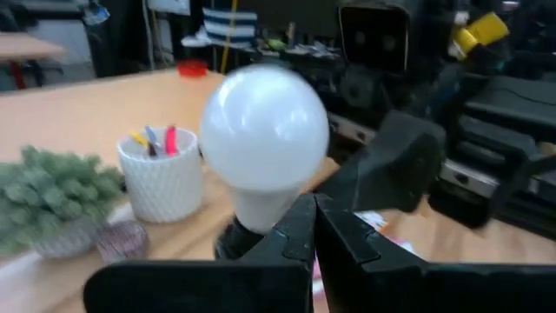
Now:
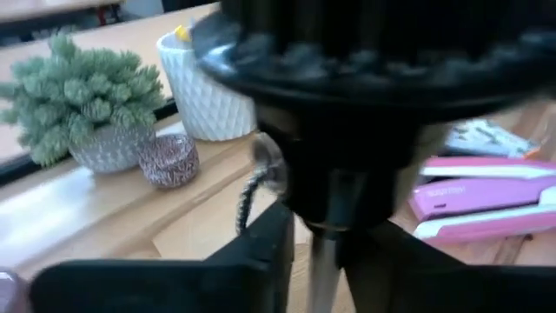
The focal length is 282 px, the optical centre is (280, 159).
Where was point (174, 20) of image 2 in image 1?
[109, 91]
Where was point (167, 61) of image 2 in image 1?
[127, 165]
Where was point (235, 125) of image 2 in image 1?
[179, 210]
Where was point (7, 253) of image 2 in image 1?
out of view
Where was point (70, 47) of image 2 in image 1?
[48, 159]
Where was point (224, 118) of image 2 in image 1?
[171, 205]
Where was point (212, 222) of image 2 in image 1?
hidden
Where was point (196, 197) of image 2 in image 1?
hidden
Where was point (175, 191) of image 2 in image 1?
hidden
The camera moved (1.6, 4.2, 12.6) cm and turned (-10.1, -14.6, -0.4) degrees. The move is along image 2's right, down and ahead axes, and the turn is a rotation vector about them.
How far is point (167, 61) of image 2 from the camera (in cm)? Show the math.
Same point in image 1: (127, 165)
Lens distortion: small
Without the rotation = (127, 165) rotated by (10.1, 14.6, 0.4) degrees = (209, 116)
Shift in y = 116 - 61 = 55 px
Pixels from centre = 116 - 159 = -43 px
Depth = (focal length * move down - pixels from centre * move ahead) / shift = (282 * 4.2 - (-43) * 12.6) / 55 = (1184.4 - (-541.8)) / 55 = 1726.2 / 55 = 31.4 cm
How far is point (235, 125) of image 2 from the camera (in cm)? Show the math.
Same point in image 1: (179, 210)
Lens distortion: small
Without the rotation = (179, 210) rotated by (10.1, 14.6, 0.4) degrees = (256, 158)
Shift in y = 158 - 125 = 33 px
Pixels from centre = 158 - 159 = -1 px
Depth = (focal length * move down - pixels from centre * move ahead) / shift = (282 * 4.2 - (-1) * 12.6) / 33 = (1184.4 - (-12.6)) / 33 = 1197 / 33 = 36.3 cm
